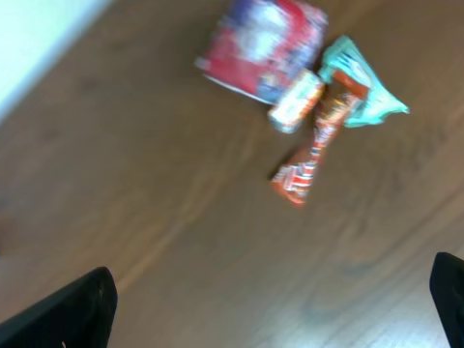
Alignment to the packet at pixel (347, 92), two components please: lateral and vertical.
right 4.0 in / up 0.0 in
How far ahead of the fingertips, in the direction they point, is the packet at pixel (347, 92)?
12.6 in
